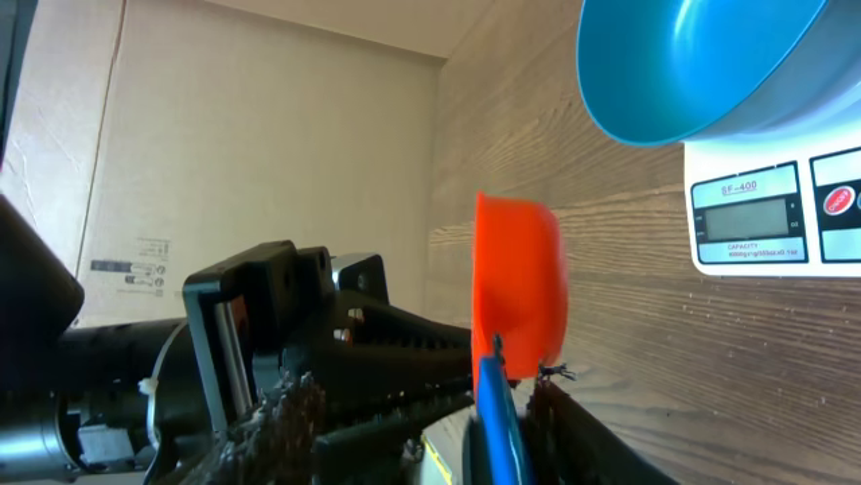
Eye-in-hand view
(1) If you guide a person sharing the camera's view toward the bright blue bowl at pixel <701, 69> by clock directions, with 12 straight ahead, is it closer to 9 o'clock or 3 o'clock?
Solution: 3 o'clock
(2) Would shoving the white scale at pixel <772, 182> rightward bring it closer to the middle of the picture?
Solution: No
(3) If you swept your gaze across the photo from one side edge to the other, which edge, right or left, should you start from to reach the white scale at pixel <772, 182> as early as possible?
Solution: Right
